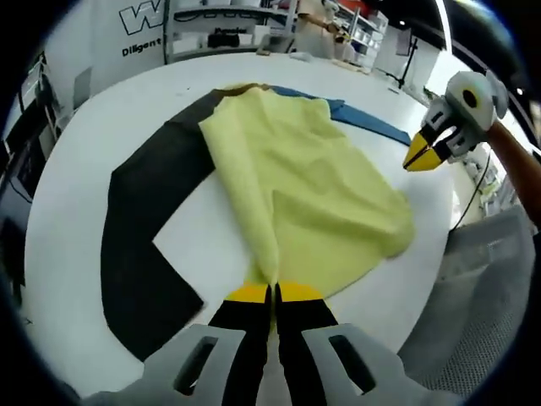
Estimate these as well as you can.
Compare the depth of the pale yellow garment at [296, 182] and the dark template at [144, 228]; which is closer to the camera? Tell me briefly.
The dark template, I think.

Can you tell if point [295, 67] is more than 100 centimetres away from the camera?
No.

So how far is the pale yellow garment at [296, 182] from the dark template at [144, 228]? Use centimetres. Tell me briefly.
Best guess: 16.3 centimetres.

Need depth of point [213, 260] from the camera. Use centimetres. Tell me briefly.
About 13.5 centimetres from the camera.

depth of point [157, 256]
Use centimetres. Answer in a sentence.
I'd say 12.5 centimetres.

